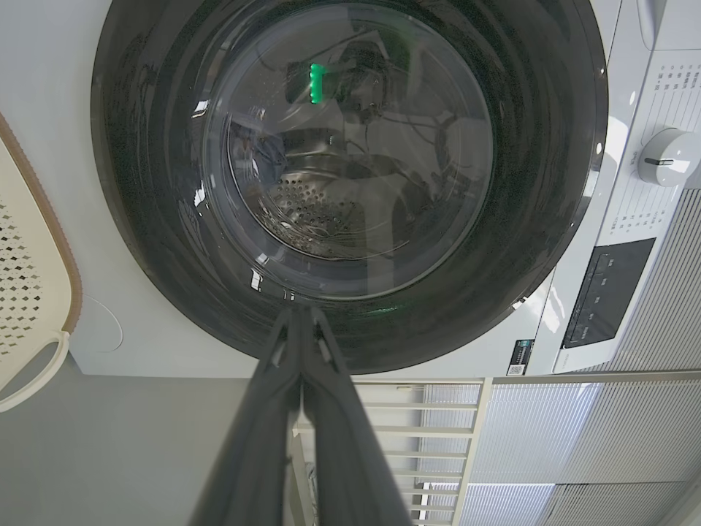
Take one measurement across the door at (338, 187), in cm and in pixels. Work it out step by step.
Actual size ≈ 42.1 cm
Endpoints: (103, 187), (583, 187)
Apparent size = 583 − 103 = 480 px
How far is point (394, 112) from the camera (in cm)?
32.8
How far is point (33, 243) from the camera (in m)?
0.377
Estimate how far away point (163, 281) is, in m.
0.371
